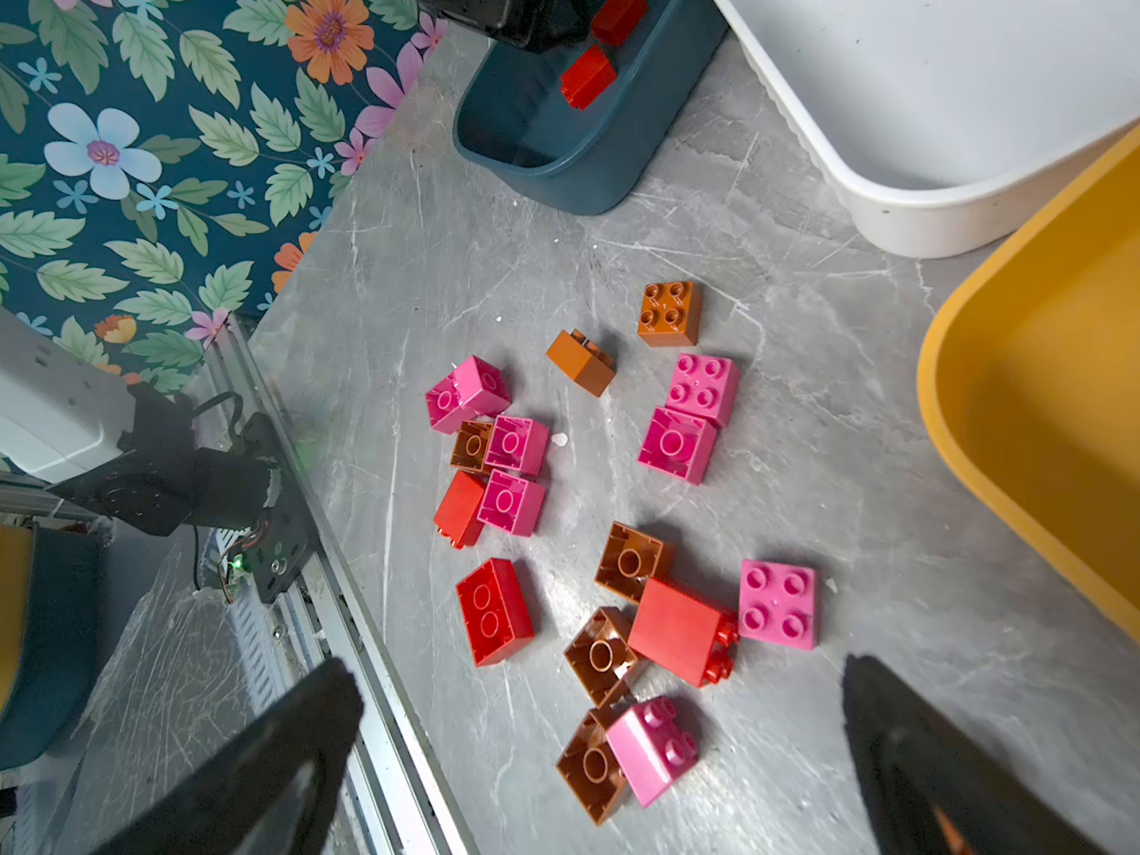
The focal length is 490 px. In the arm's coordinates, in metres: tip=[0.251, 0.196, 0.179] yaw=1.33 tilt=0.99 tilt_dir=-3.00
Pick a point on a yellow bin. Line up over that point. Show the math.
Yellow bin: at (1093, 358)
Where the gripper would land: (773, 663)
Error right in the image: about 0.143 m
Error up in the image: about 0.107 m
Image right, in the arm's axes = (cos(yaw), sin(yaw)) = (cos(1.33), sin(1.33)) = (0.238, 0.971)
Image up, in the arm's axes = (-sin(yaw), cos(yaw)) = (-0.971, 0.238)
Move = error right * image right + error up * image up = 0.143 * (0.238, 0.971) + 0.107 * (-0.971, 0.238) = (-0.070, 0.164) m
Goal = tip + move = (0.251, 0.196) + (-0.070, 0.164) = (0.181, 0.360) m
Distance to move = sqrt((-0.070)^2 + 0.164^2) = 0.178 m
Lined up to begin with (within 0.02 m)? 0.178 >= 0.02, so no
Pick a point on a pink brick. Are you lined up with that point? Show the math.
Pink brick: at (776, 587)
Where the gripper would land: (773, 663)
Error right in the image: about 0.009 m
Error up in the image: about 0.029 m
Image right, in the arm's axes = (cos(yaw), sin(yaw)) = (cos(1.33), sin(1.33)) = (0.238, 0.971)
Image up, in the arm's axes = (-sin(yaw), cos(yaw)) = (-0.971, 0.238)
Move = error right * image right + error up * image up = 0.009 * (0.238, 0.971) + 0.029 * (-0.971, 0.238) = (-0.026, 0.016) m
Goal = tip + move = (0.251, 0.196) + (-0.026, 0.016) = (0.225, 0.212) m
Distance to move = sqrt((-0.026)^2 + 0.016^2) = 0.031 m
Lined up (within 0.02 m)? 0.031 >= 0.02, so no
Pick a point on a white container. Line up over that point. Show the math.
White container: at (952, 90)
Where the gripper would land: (773, 663)
Error right in the image: about 0.132 m
Error up in the image: about 0.260 m
Image right, in the arm's axes = (cos(yaw), sin(yaw)) = (cos(1.33), sin(1.33)) = (0.238, 0.971)
Image up, in the arm's axes = (-sin(yaw), cos(yaw)) = (-0.971, 0.238)
Move = error right * image right + error up * image up = 0.132 * (0.238, 0.971) + 0.260 * (-0.971, 0.238) = (-0.221, 0.190) m
Goal = tip + move = (0.251, 0.196) + (-0.221, 0.190) = (0.030, 0.386) m
Distance to move = sqrt((-0.221)^2 + 0.190^2) = 0.291 m
Lined up to begin with (within 0.02 m)? 0.291 >= 0.02, so no
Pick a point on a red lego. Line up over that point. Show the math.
Red lego: at (492, 600)
Where the gripper would land: (773, 663)
Error right in the image: about -0.152 m
Error up in the image: about 0.029 m
Image right, in the arm's axes = (cos(yaw), sin(yaw)) = (cos(1.33), sin(1.33)) = (0.238, 0.971)
Image up, in the arm's axes = (-sin(yaw), cos(yaw)) = (-0.971, 0.238)
Move = error right * image right + error up * image up = -0.152 * (0.238, 0.971) + 0.029 * (-0.971, 0.238) = (-0.064, -0.141) m
Goal = tip + move = (0.251, 0.196) + (-0.064, -0.141) = (0.187, 0.055) m
Distance to move = sqrt((-0.064)^2 + (-0.141)^2) = 0.155 m
Lined up to begin with (within 0.02 m)? 0.155 >= 0.02, so no
